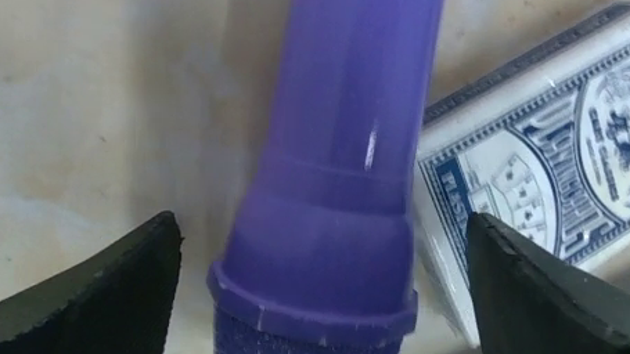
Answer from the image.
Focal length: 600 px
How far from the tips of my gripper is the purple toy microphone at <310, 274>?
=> Around 0.029 m
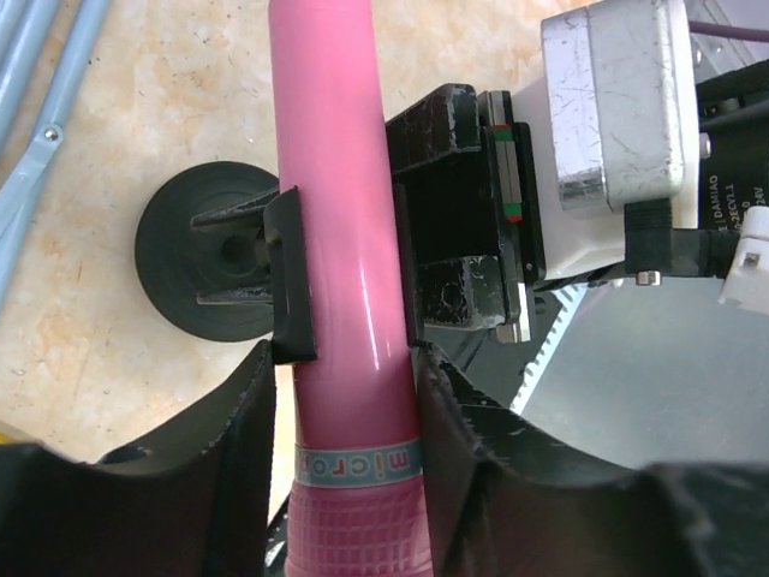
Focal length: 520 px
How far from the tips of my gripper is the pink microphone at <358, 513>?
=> Around 0.044 m
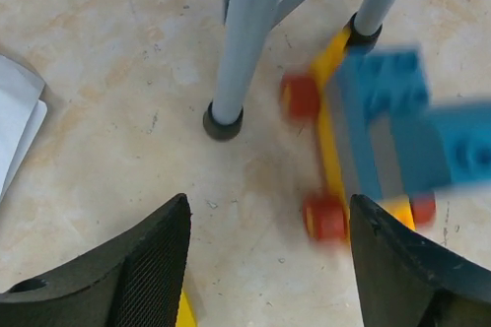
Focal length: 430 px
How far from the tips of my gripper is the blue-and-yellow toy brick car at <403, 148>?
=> Around 0.049 m
